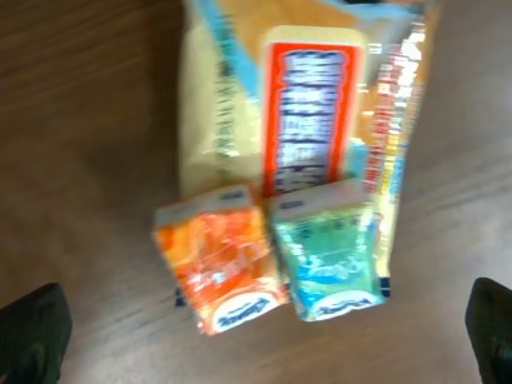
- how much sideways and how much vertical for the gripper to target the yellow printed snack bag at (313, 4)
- Right by 0.7 inches, up by 2.2 inches.
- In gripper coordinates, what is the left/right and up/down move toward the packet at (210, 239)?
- Left by 1.2 inches, down by 2.0 inches.
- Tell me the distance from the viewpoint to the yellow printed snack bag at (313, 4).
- Around 7.1 inches.
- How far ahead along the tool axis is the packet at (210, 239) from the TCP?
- Around 3.6 inches.
